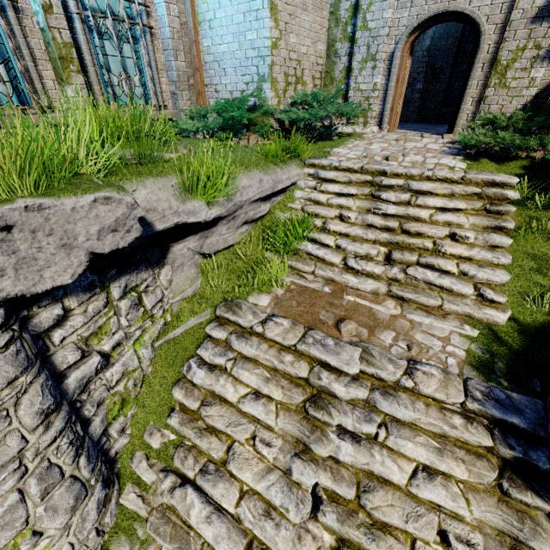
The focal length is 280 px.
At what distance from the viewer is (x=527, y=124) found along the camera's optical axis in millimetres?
5965

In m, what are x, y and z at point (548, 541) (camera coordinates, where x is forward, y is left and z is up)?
(2.80, -2.79, -2.72)

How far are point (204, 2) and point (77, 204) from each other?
8802 mm

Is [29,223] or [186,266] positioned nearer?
[29,223]

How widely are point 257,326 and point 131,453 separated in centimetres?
271

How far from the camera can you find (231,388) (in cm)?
429

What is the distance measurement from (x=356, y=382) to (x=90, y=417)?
3731 mm

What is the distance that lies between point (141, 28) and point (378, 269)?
855 cm

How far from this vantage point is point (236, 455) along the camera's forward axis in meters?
3.82

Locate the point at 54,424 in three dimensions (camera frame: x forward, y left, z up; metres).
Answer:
(3.13, 2.51, -1.71)

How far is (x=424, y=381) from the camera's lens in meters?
3.69

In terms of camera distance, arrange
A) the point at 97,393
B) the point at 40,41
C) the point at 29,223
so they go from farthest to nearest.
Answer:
the point at 40,41 > the point at 97,393 > the point at 29,223

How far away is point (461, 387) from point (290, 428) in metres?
2.33

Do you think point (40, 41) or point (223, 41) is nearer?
point (40, 41)

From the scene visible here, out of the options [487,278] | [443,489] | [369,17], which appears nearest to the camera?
[443,489]

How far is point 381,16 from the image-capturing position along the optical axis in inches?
307

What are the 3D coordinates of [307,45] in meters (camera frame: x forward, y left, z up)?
(8.41, -0.99, 7.03)

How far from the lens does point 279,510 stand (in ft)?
11.3

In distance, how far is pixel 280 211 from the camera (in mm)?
6492

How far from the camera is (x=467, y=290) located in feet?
15.1

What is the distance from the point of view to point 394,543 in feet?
9.98

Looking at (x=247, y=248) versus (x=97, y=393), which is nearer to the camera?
(x=97, y=393)

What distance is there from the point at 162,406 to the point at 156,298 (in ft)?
5.87
